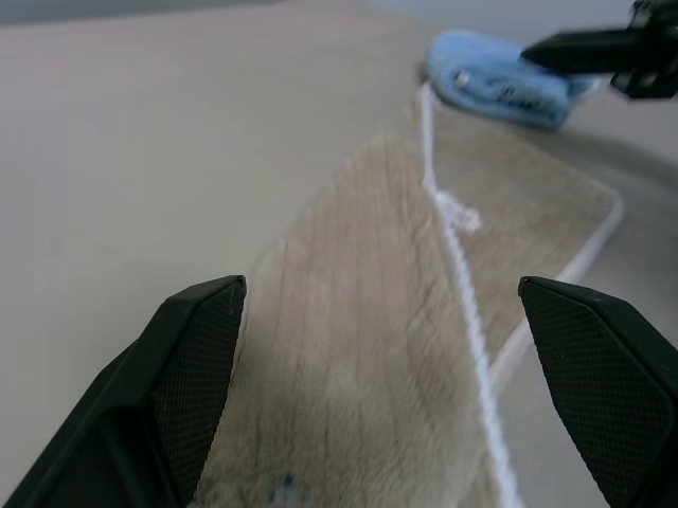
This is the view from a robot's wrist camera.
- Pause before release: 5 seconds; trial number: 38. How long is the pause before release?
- The pause before release is 5 seconds.
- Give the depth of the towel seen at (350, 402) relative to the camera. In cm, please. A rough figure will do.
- 16 centimeters
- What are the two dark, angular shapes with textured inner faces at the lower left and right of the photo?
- They are the fingers of a gripper.
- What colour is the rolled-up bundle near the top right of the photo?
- The bundle is light blue.
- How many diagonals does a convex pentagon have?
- A convex pentagon has five diagonals.
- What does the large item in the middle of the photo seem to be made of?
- Soft, fuzzy fabric
